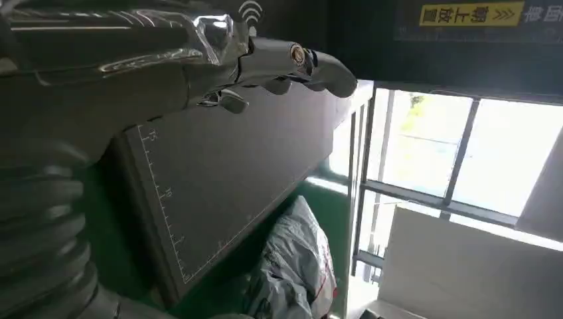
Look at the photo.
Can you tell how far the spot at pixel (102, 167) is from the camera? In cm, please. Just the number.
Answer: 21.0
